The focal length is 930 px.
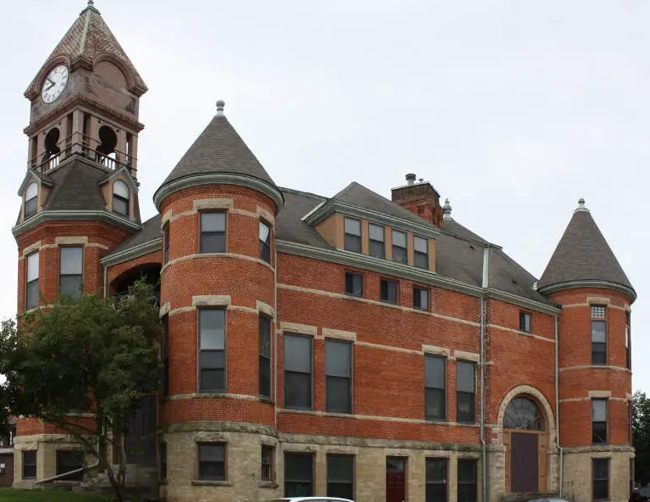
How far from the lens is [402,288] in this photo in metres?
36.3

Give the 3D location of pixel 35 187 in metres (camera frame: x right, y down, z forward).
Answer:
(-11.81, -2.59, 37.93)

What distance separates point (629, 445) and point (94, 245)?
82.3 ft

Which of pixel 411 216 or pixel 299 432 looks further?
pixel 411 216

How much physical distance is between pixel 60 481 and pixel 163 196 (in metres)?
11.0

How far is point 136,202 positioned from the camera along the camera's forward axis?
39.3 m

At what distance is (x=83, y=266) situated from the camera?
1416 inches

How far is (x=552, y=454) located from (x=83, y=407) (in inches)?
843

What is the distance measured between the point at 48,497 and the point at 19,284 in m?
11.2

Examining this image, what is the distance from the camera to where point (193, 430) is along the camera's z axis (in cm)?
2884

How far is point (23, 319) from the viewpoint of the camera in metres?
34.7

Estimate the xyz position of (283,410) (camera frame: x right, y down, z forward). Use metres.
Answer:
(-1.44, 5.49, 32.00)

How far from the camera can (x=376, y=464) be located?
112 ft

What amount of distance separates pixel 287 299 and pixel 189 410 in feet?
18.9

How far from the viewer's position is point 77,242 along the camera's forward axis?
36.2 meters

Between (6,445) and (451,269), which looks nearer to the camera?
(451,269)

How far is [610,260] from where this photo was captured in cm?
4316

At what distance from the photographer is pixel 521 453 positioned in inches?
1560

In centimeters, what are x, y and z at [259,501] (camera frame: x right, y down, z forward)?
(-202, 771, 2861)

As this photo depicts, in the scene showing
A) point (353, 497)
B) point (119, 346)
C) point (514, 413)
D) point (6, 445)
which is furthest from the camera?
point (6, 445)

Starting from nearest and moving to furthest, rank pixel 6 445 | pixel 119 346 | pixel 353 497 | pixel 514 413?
pixel 119 346
pixel 353 497
pixel 514 413
pixel 6 445

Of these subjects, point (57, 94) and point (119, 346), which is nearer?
point (119, 346)

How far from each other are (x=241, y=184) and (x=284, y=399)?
7652mm
